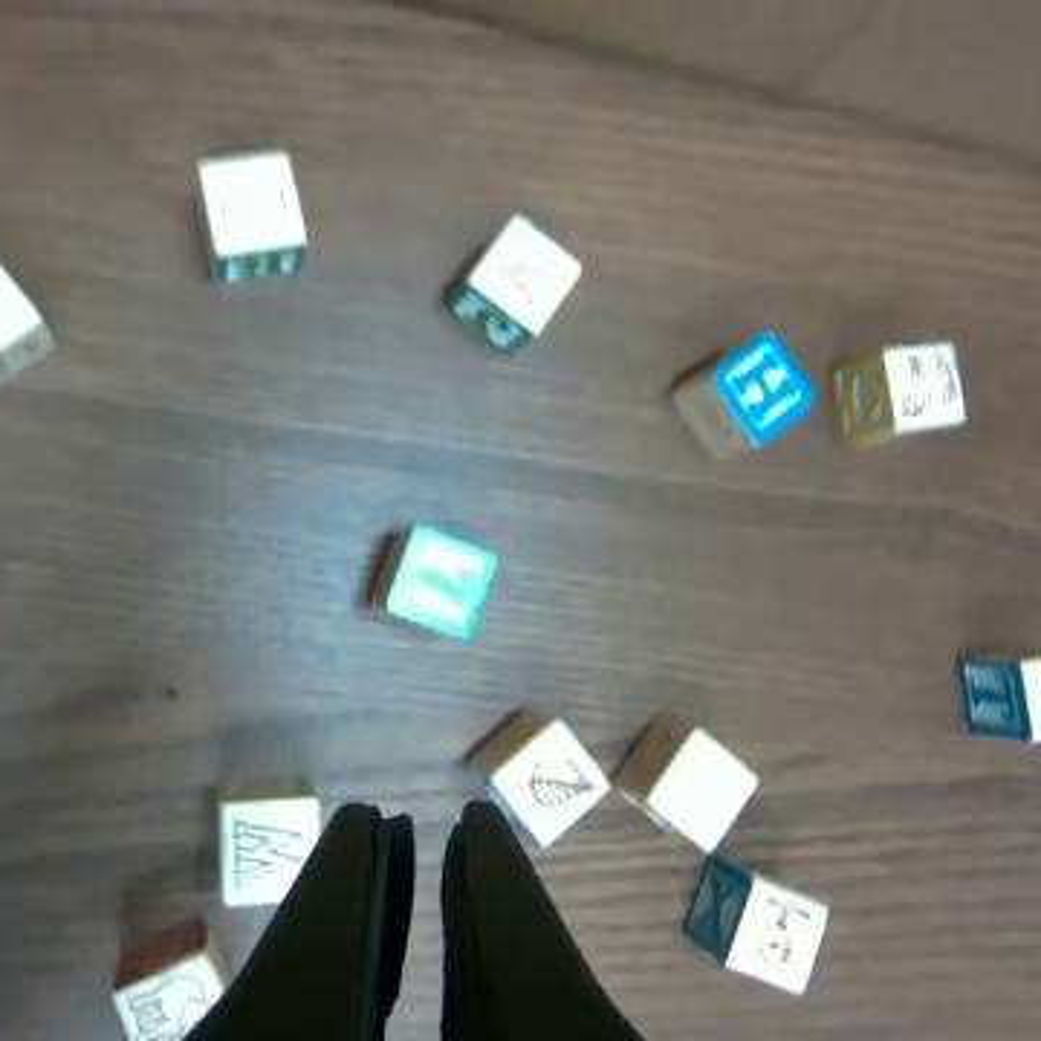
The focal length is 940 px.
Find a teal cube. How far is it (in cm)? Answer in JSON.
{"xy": [435, 582], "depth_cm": 29.9}
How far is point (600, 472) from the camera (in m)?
0.349
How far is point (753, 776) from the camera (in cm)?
32.0
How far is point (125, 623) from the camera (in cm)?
30.8
